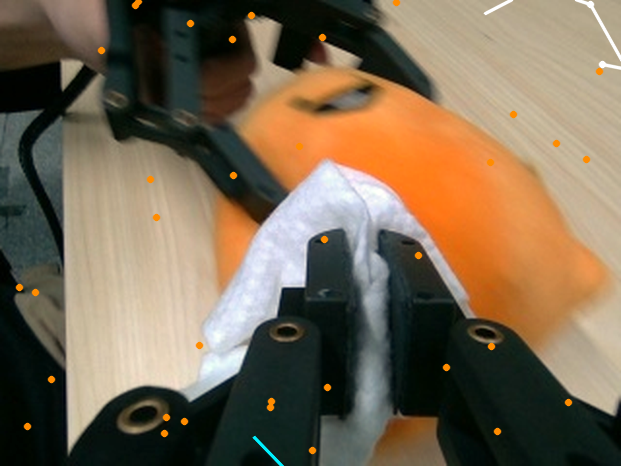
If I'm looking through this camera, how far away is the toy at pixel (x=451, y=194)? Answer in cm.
Somewhere near 11.1 centimeters.

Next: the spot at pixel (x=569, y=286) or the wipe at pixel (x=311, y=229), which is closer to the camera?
The wipe at pixel (x=311, y=229), by the look of it.

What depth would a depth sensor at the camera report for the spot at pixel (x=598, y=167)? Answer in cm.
24.9 centimeters from the camera.

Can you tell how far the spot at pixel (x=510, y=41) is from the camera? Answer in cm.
Around 34.5 centimeters.

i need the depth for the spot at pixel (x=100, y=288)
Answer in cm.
It's 21.7 centimeters away.

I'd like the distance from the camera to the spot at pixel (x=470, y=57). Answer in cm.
Roughly 33.3 centimeters from the viewpoint.

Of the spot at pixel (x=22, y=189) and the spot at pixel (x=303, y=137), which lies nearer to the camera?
The closer one is the spot at pixel (x=303, y=137).

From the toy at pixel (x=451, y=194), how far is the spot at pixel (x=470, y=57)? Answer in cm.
The distance is about 27.2 centimeters.

